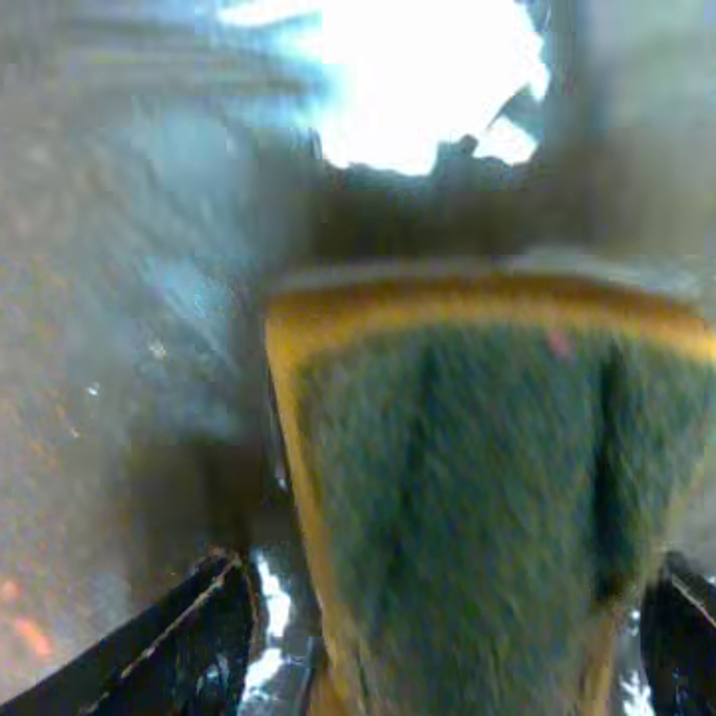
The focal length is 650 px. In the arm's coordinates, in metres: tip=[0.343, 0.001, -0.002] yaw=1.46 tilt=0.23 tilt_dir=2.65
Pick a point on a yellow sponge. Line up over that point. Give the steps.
Yellow sponge: pixel (498, 478)
Spot straight below the gripper: (442, 592)
Error right in the picture ≈ 0.004 m
Error up in the picture ≈ 0.025 m
Picture right, in the arm's axes = (cos(yaw), sin(yaw)) = (cos(1.46), sin(1.46)) = (0.111, 0.994)
Picture up, in the arm's axes = (-sin(yaw), cos(yaw)) = (-0.994, 0.111)
Move = error right × picture right + error up × picture up = 0.004 × (0.111, 0.994) + 0.025 × (-0.994, 0.111) = (-0.024, 0.007) m
Goal = tip + move = (0.343, 0.001) + (-0.024, 0.007) = (0.319, 0.008) m
Length of the move = √((-0.024)² + 0.007²) = 0.025 m
Already lined up (within 0.02 m)? 0.025 ≥ 0.02, so no
